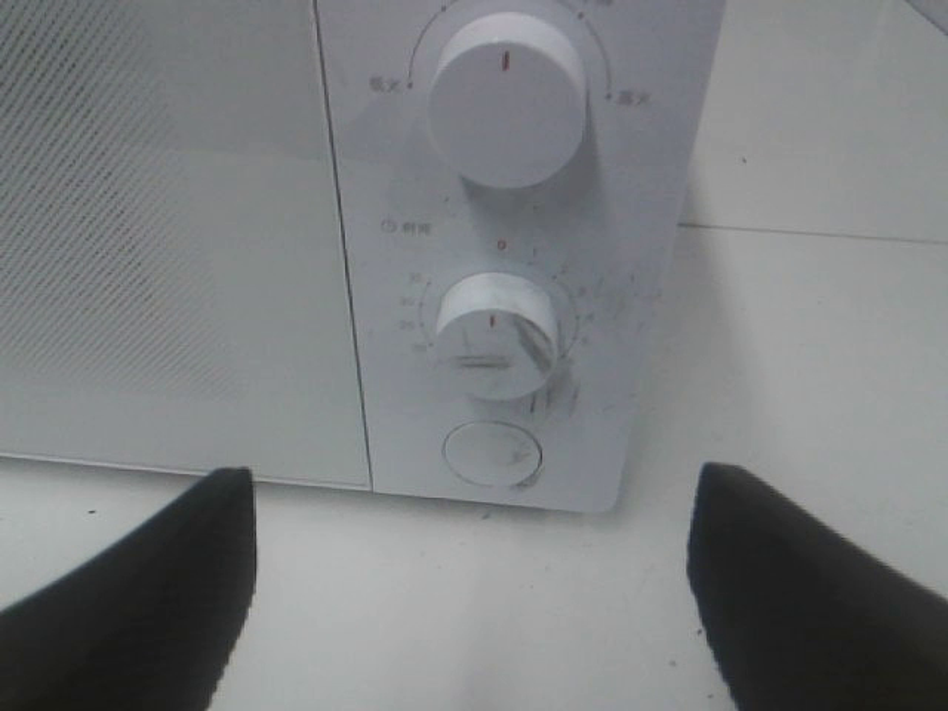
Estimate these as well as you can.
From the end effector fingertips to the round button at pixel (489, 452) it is six inches.
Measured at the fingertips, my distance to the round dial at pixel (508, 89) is four inches.
